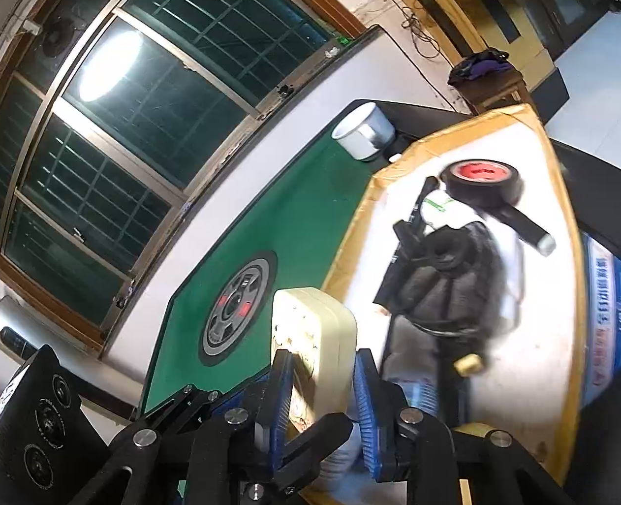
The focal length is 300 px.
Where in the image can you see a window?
(95, 137)

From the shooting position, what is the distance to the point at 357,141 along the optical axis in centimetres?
42.2

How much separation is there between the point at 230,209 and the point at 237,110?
21.33 inches

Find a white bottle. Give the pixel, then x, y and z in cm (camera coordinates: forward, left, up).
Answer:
[440,211], at (20.6, -9.4, 3.2)

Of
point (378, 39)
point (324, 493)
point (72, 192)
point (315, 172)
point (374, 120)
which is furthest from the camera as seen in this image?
point (72, 192)

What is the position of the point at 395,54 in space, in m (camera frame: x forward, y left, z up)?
(1.290, -0.427, 1.043)

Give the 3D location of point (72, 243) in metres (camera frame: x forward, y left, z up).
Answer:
(1.539, 1.562, 0.103)

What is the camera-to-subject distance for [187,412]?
143mm

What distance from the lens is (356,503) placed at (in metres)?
0.14

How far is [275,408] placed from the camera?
3.14 inches

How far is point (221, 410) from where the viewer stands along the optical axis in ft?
0.45

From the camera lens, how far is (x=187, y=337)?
2.034 feet

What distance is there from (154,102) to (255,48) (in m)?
0.62

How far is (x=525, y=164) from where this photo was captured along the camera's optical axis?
0.19 m

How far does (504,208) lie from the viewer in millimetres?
177

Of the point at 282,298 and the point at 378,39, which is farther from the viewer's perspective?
the point at 378,39

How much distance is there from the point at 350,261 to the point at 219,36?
5.491ft

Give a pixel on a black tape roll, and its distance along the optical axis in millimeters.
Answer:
[484, 181], 183 millimeters

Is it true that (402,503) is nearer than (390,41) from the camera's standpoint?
Yes

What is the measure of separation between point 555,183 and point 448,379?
0.15 m
